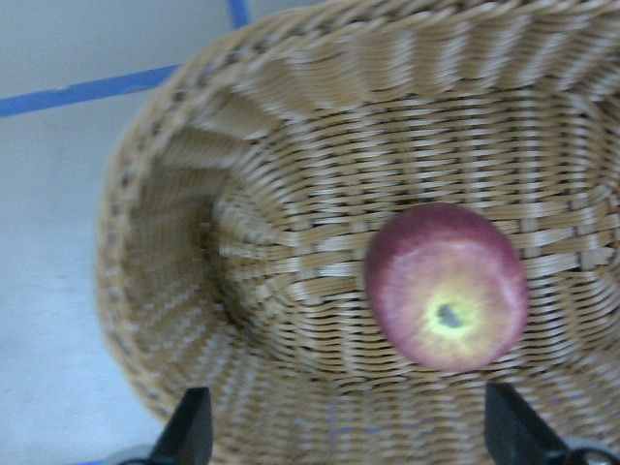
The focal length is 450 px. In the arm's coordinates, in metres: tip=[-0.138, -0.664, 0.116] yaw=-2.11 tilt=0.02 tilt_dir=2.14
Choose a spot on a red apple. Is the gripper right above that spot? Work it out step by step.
Red apple: at (444, 275)
Going straight down, the gripper lands at: (334, 309)
Error right in the image ≈ 0.045 m
Error up in the image ≈ 0.034 m
Image right, in the arm's axes = (cos(yaw), sin(yaw)) = (cos(-2.11), sin(-2.11)) = (-0.513, -0.858)
Image up, in the arm's axes = (-sin(yaw), cos(yaw)) = (0.858, -0.513)
Move = error right × image right + error up × image up = 0.045 × (-0.513, -0.858) + 0.034 × (0.858, -0.513) = (0.006, -0.056) m
Target = tip + move = (-0.138, -0.664) + (0.006, -0.056) = (-0.132, -0.720) m
Distance to move = √(0.006² + (-0.056)²) = 0.056 m
Lined up (within 0.02 m)? 0.056 ≥ 0.02, so no
